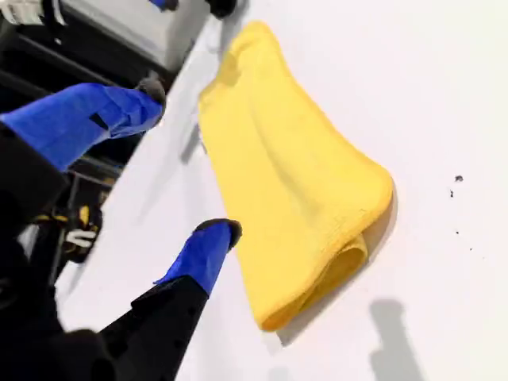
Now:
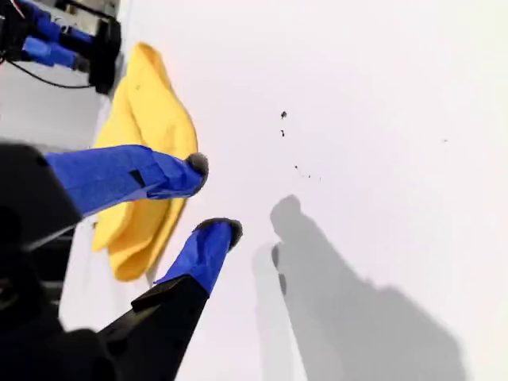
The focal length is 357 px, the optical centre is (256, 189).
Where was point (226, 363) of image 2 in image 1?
[318, 352]
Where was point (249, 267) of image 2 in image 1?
[371, 292]
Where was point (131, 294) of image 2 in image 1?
hidden
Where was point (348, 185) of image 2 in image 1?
out of view
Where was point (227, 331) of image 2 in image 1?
[327, 328]
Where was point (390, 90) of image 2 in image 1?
out of view
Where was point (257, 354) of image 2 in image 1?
[357, 362]
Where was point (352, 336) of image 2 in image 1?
out of view
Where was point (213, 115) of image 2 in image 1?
[372, 138]
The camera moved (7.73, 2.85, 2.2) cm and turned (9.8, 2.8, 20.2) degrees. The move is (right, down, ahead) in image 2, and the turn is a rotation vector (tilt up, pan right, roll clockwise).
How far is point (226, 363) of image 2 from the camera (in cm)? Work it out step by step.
In image 1: (318, 352)
Lens distortion: small
Corrected for the turn = (318, 352) rotated by (-9.8, -2.8, -20.2) degrees = (373, 397)
Parallax in x = 373 - 226 = 147 px
Pixels from centre = 373 - 256 = 117 px
Depth = (focal length * move right - pixels from centre * move ahead) / parallax = (357 * 7.73 - 117 * 2.2) / 147 = (2759.61 - 257.4) / 147 = 2502.21 / 147 = 17.0 cm
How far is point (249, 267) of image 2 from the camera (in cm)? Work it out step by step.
In image 1: (371, 292)
Lens distortion: small
Corrected for the turn = (371, 292) rotated by (-9.8, -2.8, -20.2) degrees = (398, 312)
Parallax in x = 398 - 249 = 149 px
Pixels from centre = 398 - 256 = 142 px
Depth = (focal length * move right - pixels from centre * move ahead) / parallax = (357 * 7.73 - 142 * 2.2) / 149 = (2759.61 - 312.4) / 149 = 2447.21 / 149 = 16.4 cm
